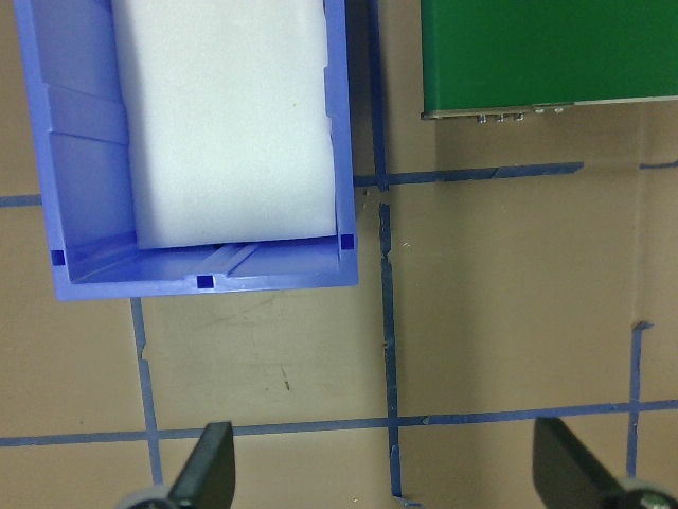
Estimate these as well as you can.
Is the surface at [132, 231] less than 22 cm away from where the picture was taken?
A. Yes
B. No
B
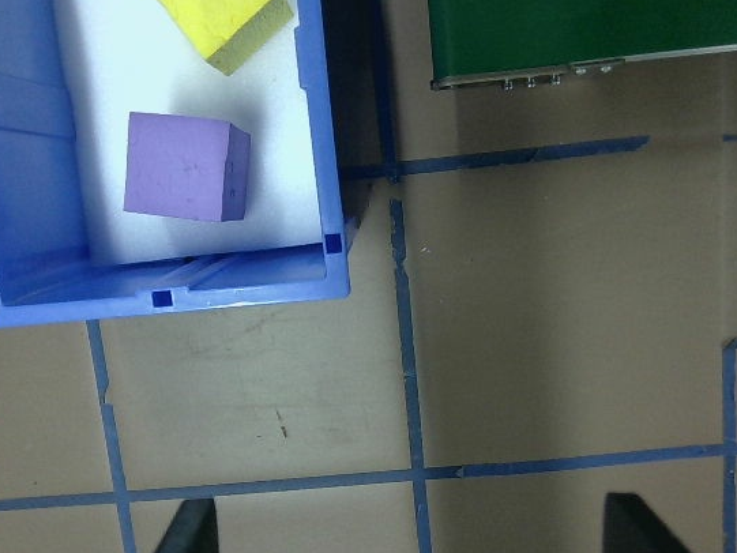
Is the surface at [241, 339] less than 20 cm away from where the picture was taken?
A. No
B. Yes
A
